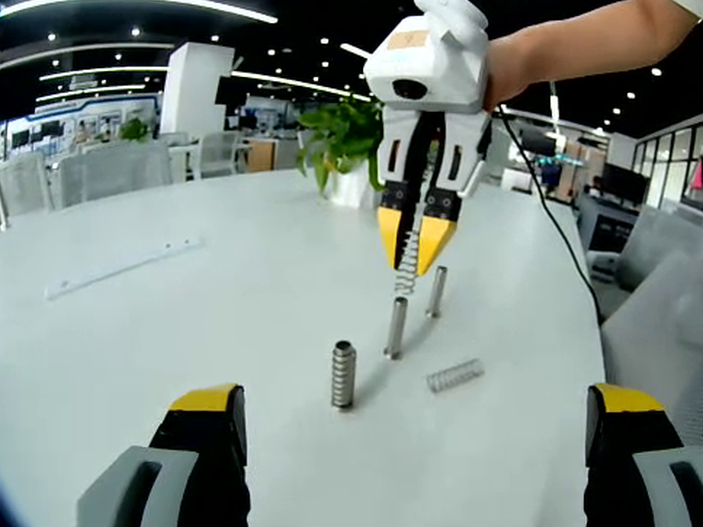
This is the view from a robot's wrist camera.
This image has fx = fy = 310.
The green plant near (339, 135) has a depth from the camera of 0.66 m.
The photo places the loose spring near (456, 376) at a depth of 0.24 m.
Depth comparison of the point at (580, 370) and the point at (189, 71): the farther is the point at (189, 71).
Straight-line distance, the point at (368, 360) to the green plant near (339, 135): 0.55 m.
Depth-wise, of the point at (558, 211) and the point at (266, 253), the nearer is the point at (266, 253).
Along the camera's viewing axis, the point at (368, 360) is 0.26 m out.
